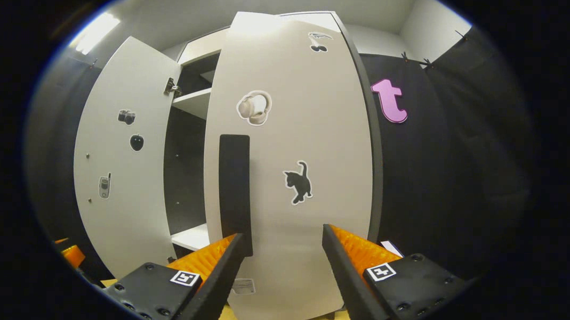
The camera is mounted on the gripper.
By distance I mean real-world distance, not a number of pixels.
The spot at pixel column 374, row 61 and the spot at pixel column 196, row 245 are 1.369 m apart.
From where the picture was taken, the spot at pixel column 416, row 167 is about 0.678 m away.
Relative to the camera, the spot at pixel column 370, row 223 sits at a depth of 0.250 m.
The distance of the spot at pixel column 370, row 181 from the spot at pixel column 321, row 133 is about 0.121 m.
In the real scene, the spot at pixel column 416, row 167 and the spot at pixel column 370, row 223 are separated by 0.675 m, point to point.
Relative to the camera, the spot at pixel column 370, row 181 sits at a depth of 0.254 m.
The spot at pixel column 374, row 61 appears at a camera distance of 0.818 m.
